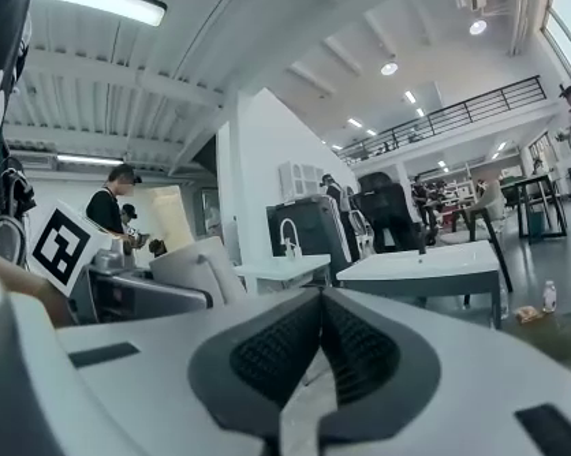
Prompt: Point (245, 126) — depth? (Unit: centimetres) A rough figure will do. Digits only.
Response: 205

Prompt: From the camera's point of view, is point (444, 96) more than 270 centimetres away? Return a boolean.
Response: true

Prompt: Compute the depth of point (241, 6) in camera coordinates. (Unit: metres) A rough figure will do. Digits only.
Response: 1.15

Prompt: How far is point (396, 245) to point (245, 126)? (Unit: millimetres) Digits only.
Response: 1908

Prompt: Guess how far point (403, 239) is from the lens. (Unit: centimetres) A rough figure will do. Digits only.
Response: 156

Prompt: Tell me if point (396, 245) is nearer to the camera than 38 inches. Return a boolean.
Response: false

